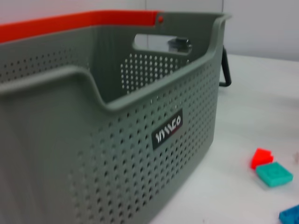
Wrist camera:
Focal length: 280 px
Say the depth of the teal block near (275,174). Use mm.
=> About 359 millimetres.
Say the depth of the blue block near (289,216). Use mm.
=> About 296 millimetres.
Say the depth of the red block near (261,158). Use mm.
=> About 385 millimetres.
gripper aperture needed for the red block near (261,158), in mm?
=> About 24 millimetres.
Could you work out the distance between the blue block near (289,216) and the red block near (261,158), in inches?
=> About 4.0 inches.
